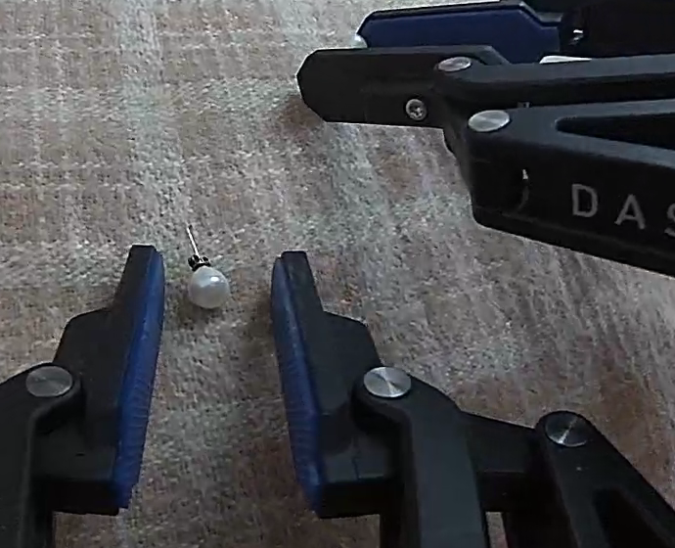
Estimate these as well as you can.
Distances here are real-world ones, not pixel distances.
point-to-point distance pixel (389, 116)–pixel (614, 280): 9.0 cm
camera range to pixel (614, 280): 16.8 cm
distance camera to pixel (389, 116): 13.2 cm
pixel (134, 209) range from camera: 12.4 cm
